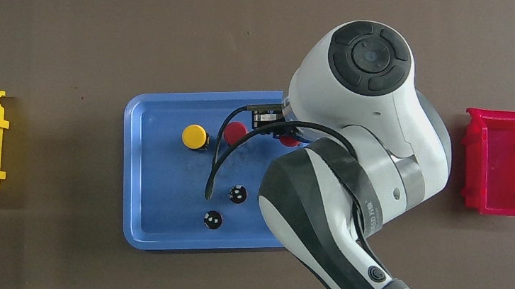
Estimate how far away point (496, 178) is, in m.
0.842
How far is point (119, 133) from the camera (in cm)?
85.2
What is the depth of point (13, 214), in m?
0.839
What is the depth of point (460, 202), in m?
0.841
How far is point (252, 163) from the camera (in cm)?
84.9
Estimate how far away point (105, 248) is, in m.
0.840
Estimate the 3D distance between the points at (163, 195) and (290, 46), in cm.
35.0
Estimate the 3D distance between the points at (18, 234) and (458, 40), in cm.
85.2
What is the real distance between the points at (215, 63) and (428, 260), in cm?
50.7
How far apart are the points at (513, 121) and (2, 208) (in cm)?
88.6
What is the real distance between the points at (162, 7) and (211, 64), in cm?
13.9
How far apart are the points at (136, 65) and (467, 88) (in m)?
0.596
